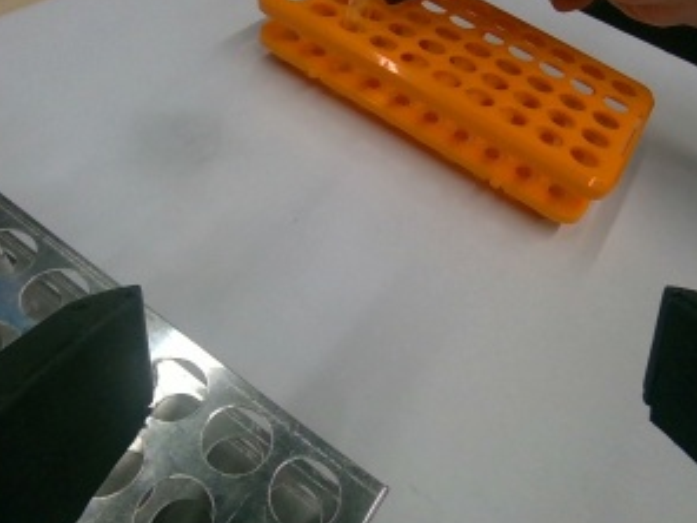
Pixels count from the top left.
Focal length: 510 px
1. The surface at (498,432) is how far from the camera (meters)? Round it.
Approx. 0.23 m.
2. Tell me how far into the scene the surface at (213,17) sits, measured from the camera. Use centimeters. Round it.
Approx. 37 cm.
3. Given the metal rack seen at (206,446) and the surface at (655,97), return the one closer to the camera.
The metal rack seen at (206,446).
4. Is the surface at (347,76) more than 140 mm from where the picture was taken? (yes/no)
Yes.
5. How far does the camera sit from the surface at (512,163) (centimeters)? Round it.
Approx. 30 cm.
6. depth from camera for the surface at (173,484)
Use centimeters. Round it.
Approx. 13 cm.
